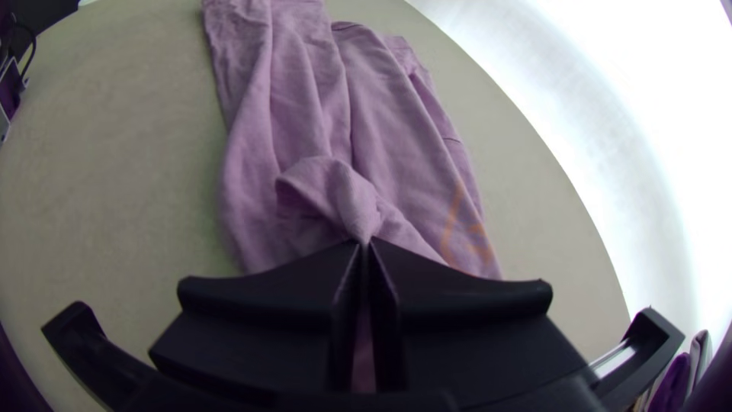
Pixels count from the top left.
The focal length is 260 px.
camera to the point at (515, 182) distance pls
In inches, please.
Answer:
~9.1 in
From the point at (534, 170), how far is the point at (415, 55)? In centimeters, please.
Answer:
~19.9 cm
